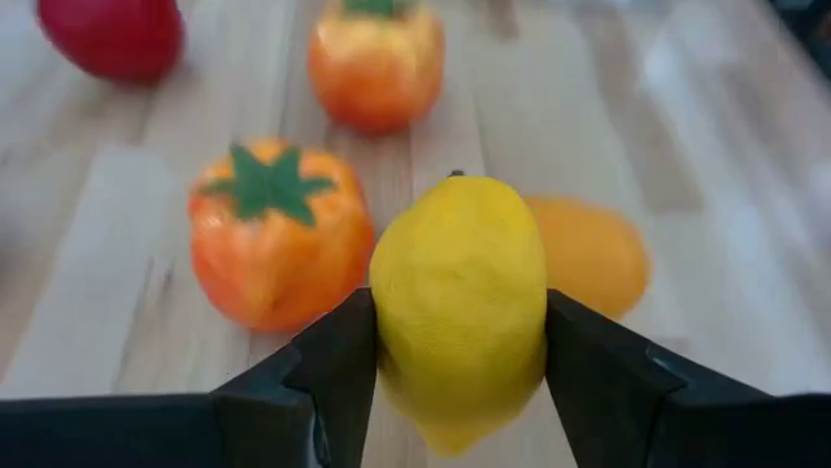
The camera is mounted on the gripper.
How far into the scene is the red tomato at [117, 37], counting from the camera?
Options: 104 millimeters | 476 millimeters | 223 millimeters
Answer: 223 millimeters
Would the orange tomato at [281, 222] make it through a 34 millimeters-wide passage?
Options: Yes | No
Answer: No
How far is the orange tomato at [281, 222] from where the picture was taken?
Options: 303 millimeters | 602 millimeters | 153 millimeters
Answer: 153 millimeters
